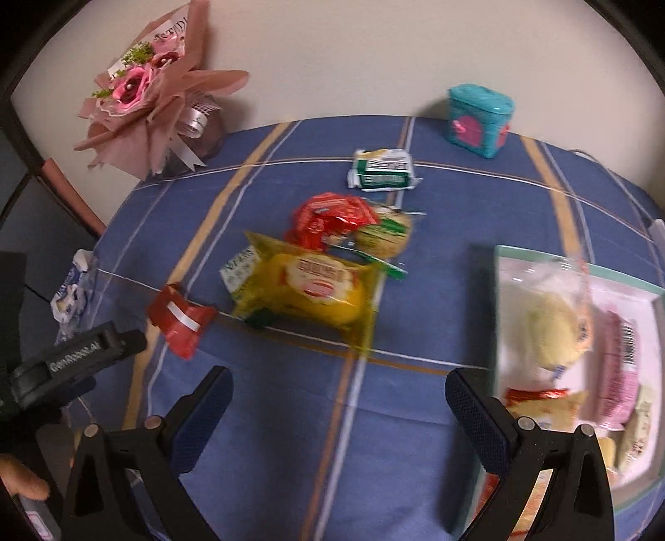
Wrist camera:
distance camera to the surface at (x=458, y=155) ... 27.1 centimeters
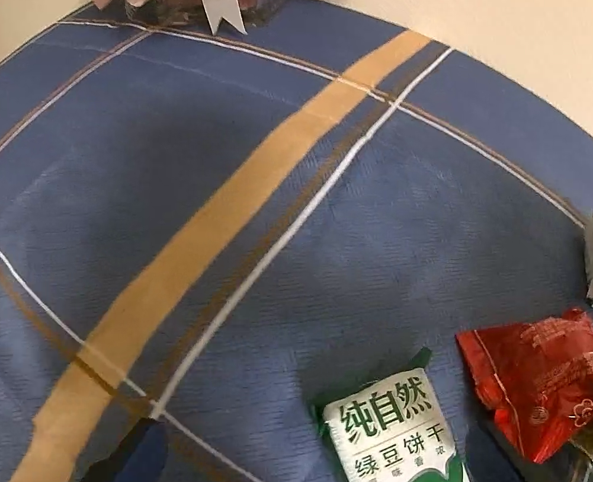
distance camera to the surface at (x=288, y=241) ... 16.6 centimeters
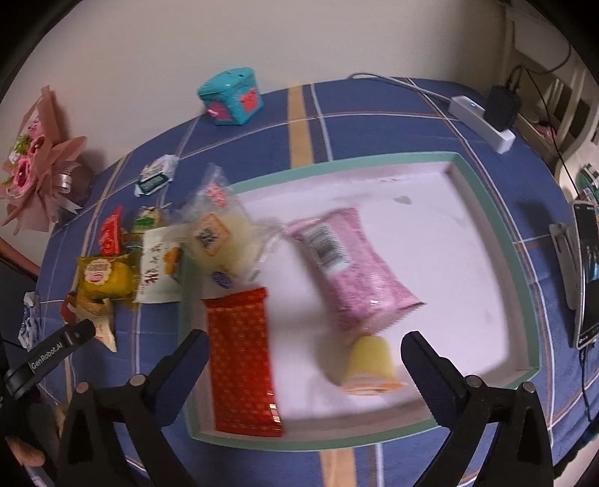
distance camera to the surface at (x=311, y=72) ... 32.4 centimeters
